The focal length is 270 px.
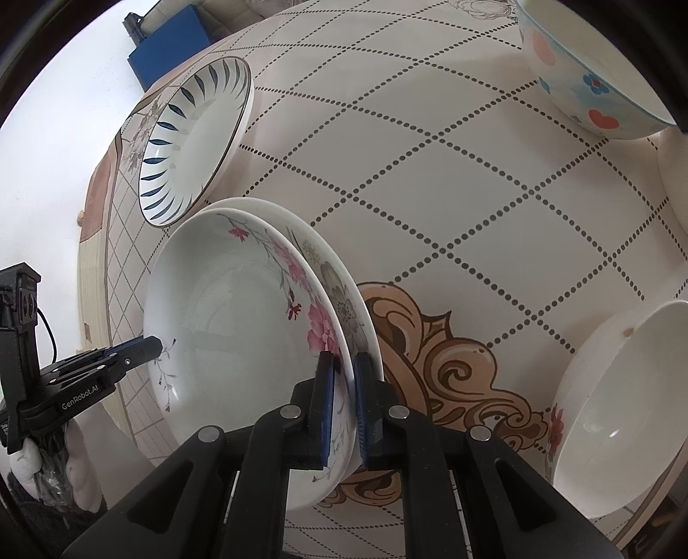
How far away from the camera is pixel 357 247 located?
0.498 feet

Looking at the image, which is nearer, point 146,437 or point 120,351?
point 120,351

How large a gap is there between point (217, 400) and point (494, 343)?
8.08 inches

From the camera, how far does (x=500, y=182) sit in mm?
116

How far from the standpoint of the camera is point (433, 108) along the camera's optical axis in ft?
0.413

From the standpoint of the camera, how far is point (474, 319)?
12.8cm

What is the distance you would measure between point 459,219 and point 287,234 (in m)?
0.090

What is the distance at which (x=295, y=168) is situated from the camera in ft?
0.543

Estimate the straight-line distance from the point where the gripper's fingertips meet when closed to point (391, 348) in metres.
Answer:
0.033

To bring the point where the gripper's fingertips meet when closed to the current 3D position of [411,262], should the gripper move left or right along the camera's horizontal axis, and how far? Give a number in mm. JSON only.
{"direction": "right", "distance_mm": 36}

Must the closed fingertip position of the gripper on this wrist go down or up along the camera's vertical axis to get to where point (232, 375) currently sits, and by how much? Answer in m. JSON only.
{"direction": "down", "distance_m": 0.027}

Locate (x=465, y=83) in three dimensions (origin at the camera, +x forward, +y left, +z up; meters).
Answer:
(0.115, -0.078, 0.132)

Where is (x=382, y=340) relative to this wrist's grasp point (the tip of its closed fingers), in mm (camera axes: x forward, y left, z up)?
(20, -22, 9)

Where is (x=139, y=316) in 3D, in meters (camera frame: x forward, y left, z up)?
(0.277, 0.270, -0.032)

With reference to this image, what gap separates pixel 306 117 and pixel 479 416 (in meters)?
0.227

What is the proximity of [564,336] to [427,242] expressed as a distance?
9.6cm

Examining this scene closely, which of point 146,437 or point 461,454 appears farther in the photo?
point 146,437

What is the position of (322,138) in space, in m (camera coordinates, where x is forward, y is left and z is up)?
(0.156, 0.013, 0.104)

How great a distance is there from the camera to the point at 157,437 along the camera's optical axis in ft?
0.978

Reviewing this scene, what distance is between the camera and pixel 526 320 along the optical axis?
0.380 feet

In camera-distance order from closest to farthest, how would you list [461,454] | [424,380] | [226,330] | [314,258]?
[461,454] → [314,258] → [424,380] → [226,330]

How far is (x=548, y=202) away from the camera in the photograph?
0.345 ft

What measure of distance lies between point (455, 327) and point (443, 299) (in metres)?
0.016

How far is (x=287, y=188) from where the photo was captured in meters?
0.169

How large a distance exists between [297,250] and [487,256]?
97mm

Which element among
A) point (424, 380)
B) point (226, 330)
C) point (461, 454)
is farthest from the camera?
point (226, 330)

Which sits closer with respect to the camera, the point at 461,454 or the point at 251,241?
the point at 461,454
